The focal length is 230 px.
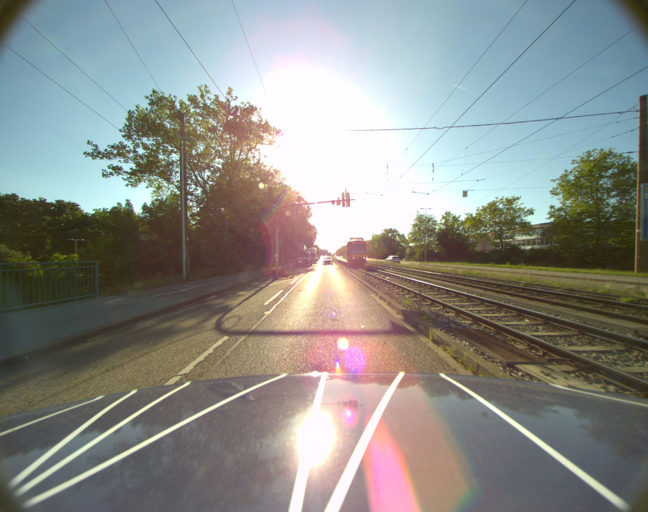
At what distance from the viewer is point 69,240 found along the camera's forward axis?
3896 centimetres

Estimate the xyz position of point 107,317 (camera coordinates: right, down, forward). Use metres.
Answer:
(-5.99, 1.63, 6.25)

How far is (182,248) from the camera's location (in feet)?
45.0

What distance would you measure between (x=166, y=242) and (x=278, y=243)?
98.6ft

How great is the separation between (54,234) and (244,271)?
55.0 metres

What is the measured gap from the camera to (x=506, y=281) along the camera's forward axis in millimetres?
11446

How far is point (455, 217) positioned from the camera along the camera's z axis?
48.6m

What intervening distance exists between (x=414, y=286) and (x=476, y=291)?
284cm

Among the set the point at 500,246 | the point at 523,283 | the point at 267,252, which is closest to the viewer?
the point at 523,283

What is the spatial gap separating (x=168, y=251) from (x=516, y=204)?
48.9 metres

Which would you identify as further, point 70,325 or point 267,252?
point 267,252

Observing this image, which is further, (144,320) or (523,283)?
(523,283)

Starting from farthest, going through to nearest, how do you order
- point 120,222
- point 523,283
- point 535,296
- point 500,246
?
point 500,246 > point 120,222 > point 523,283 > point 535,296

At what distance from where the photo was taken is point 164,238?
1502 cm

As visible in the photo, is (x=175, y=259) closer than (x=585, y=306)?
No

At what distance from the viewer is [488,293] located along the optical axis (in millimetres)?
9060

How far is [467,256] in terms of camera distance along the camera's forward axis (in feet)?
154

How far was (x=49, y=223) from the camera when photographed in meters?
40.7

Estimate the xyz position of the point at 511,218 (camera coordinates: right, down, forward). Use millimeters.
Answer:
(29561, -6351, 36081)

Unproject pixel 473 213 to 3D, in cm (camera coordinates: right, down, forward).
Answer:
(2595, -786, 3990)

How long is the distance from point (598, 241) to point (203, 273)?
39.7m

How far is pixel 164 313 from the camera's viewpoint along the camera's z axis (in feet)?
22.7

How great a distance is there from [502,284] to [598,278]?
6536 mm
